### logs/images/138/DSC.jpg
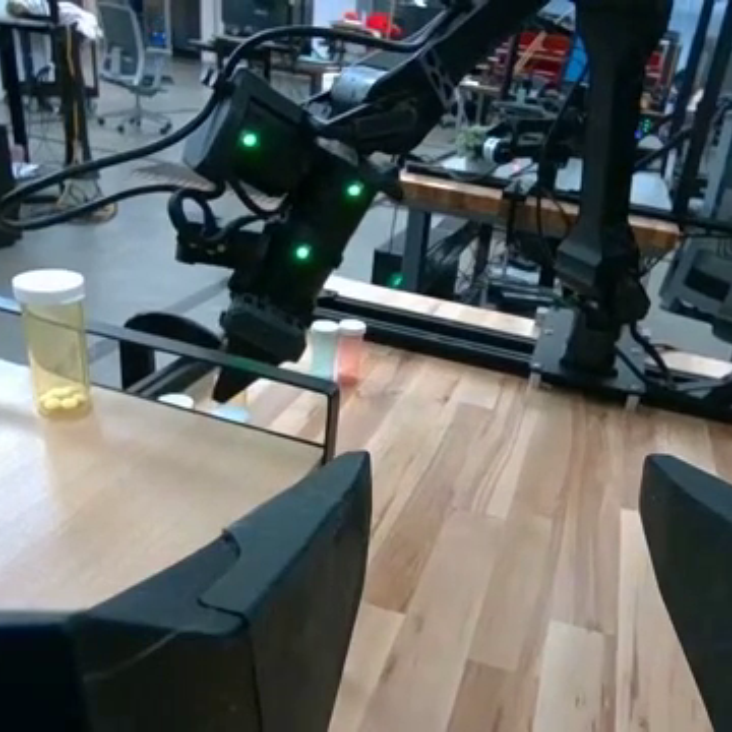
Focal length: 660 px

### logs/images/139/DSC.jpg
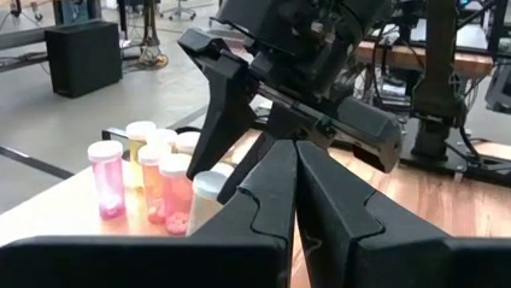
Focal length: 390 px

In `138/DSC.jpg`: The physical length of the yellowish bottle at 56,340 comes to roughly 6.4 centimeters.
